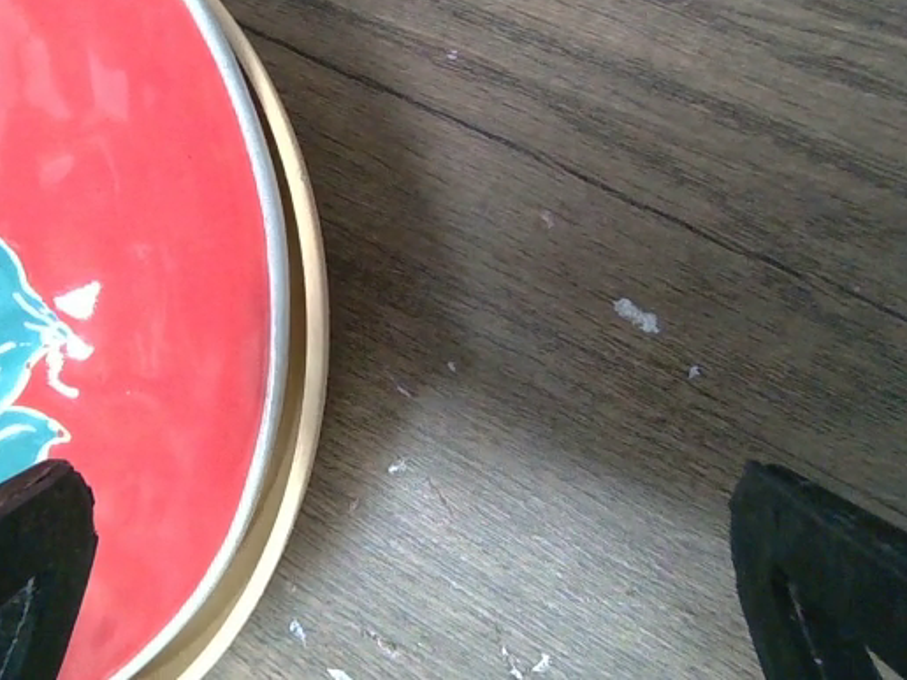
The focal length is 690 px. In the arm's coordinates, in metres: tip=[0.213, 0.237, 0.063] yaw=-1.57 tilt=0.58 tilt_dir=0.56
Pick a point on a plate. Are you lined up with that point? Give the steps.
Plate: at (65, 250)
Spot straight below the gripper: (493, 434)
Gap right in the image ≈ -0.094 m
Gap up in the image ≈ 0.039 m
Image right, in the arm's axes = (cos(yaw), sin(yaw)) = (cos(-1.57), sin(-1.57)) = (0.001, -1.000)
Image up, in the arm's axes = (-sin(yaw), cos(yaw)) = (1.000, 0.001)
Move = gap right × image right + gap up × image up = -0.094 × (0.001, -1.000) + 0.039 × (1.000, 0.001) = (0.039, 0.094) m
Target = tip + move = (0.213, 0.237) + (0.039, 0.094) = (0.252, 0.331) m
Distance to move = √(0.039² + 0.094²) = 0.102 m
Lined up (within 0.02 m)? 0.102 ≥ 0.02, so no
